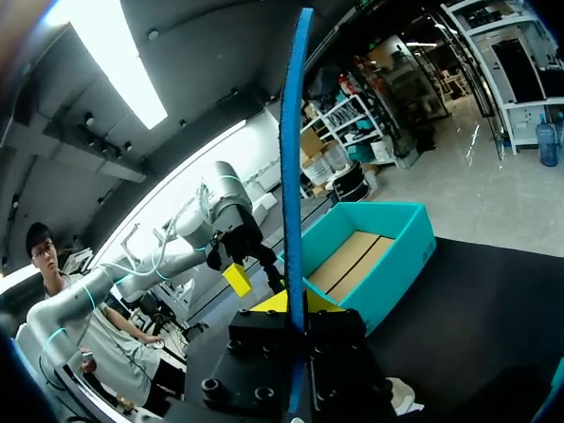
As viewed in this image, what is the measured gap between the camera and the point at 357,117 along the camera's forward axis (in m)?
2.882

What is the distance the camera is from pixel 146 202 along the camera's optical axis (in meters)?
3.975

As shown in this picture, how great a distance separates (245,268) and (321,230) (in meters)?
0.682

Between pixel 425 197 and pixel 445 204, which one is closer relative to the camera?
pixel 445 204

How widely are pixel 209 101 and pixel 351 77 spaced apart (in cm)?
320.6

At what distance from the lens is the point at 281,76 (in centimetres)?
374.8

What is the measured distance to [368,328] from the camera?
1.091 ft

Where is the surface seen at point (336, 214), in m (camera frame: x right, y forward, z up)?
(0.199, 0.705, -0.012)

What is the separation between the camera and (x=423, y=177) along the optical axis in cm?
211.3

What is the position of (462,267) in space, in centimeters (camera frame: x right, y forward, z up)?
(38.9, 28.8, -12.1)

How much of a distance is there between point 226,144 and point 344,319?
16.210ft

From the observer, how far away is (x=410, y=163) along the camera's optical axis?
2.570m

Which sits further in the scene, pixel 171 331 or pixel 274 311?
pixel 171 331

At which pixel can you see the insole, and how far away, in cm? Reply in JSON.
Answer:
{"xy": [295, 164], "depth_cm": 7.6}

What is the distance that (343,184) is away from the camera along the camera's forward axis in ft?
4.774

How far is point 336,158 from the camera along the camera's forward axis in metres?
2.700

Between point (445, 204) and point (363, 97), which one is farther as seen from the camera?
point (363, 97)

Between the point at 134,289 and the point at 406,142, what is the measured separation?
11.227 ft
